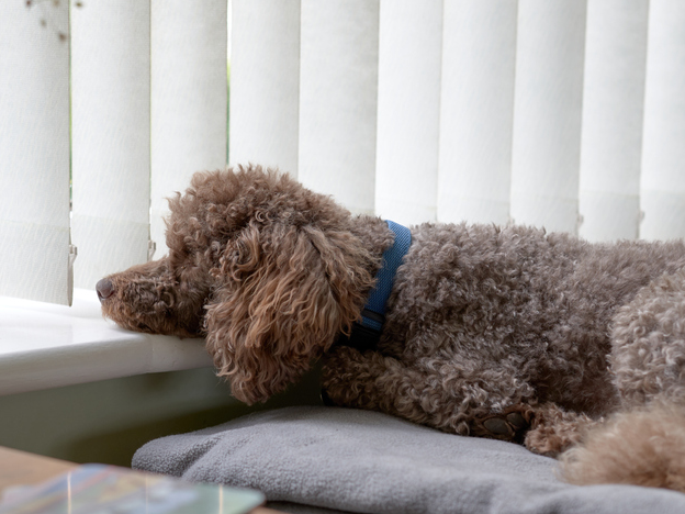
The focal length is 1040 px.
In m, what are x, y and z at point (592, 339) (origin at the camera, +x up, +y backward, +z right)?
(-0.10, -1.22, 0.29)

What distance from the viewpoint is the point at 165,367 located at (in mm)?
1222

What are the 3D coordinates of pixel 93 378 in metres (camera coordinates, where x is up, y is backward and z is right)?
(-0.14, -1.15, -0.28)

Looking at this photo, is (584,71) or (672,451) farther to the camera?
(584,71)

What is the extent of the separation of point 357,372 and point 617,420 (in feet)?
1.06

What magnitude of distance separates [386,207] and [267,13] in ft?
1.17

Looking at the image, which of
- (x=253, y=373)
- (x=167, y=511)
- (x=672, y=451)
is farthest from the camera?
(x=253, y=373)

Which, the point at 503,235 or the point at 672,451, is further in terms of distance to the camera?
the point at 503,235

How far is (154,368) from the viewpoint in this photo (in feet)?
3.98

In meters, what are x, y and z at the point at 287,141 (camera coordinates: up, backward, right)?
(0.15, -1.40, -0.07)

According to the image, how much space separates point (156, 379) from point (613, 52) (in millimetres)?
962

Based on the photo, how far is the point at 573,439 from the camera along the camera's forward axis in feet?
3.75

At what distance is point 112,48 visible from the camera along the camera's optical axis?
1.22 meters

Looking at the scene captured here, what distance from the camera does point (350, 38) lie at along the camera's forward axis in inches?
56.2

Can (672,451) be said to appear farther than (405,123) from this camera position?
No

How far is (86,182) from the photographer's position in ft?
4.12

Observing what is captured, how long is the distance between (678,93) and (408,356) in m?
0.87

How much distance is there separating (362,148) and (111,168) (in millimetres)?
371

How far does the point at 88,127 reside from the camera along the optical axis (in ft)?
4.06

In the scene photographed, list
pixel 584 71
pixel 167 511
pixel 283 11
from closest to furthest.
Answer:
pixel 167 511, pixel 283 11, pixel 584 71

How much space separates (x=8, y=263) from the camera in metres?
1.22

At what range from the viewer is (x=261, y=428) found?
1108mm

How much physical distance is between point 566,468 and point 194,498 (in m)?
0.51
